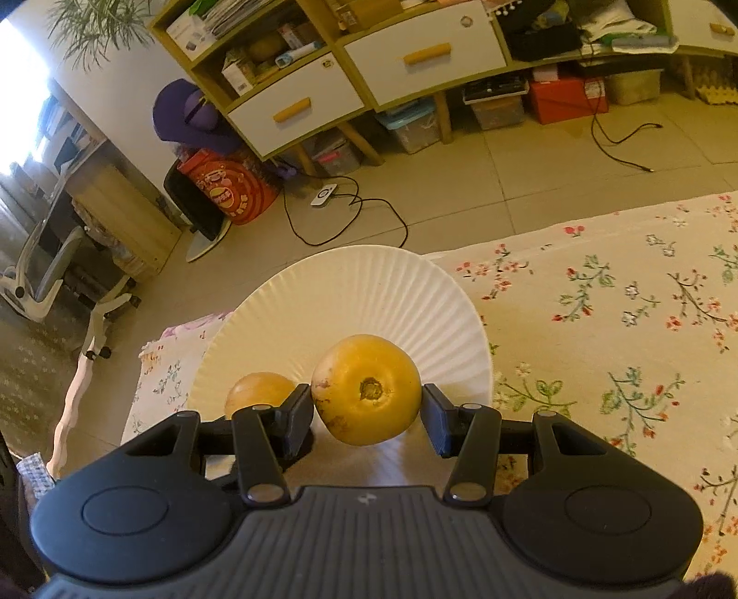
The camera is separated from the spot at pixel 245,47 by 741 mm.
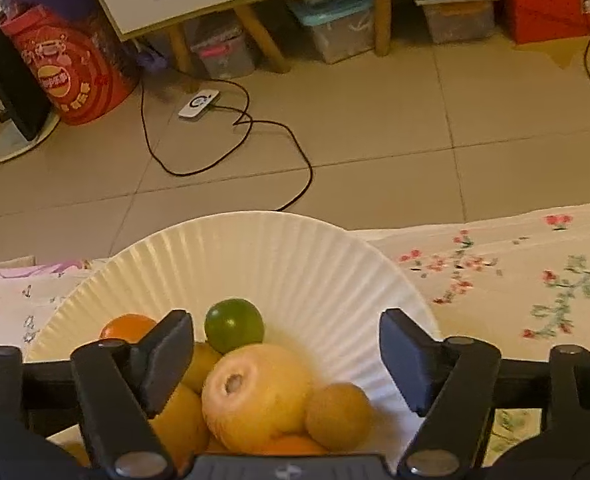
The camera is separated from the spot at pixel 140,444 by 63 mm.
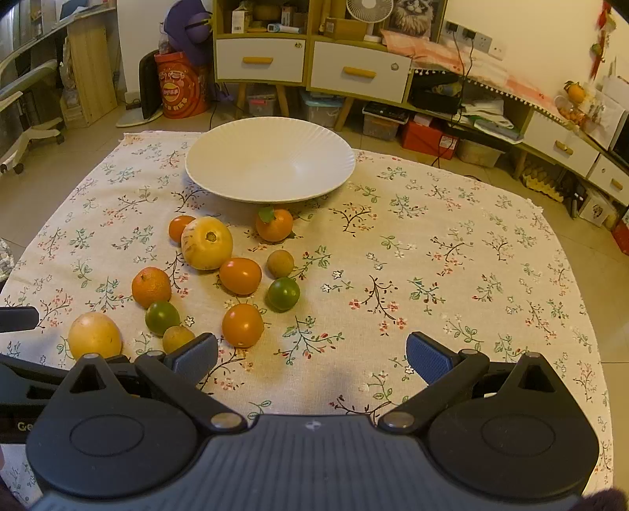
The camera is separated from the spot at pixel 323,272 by 271 mm.
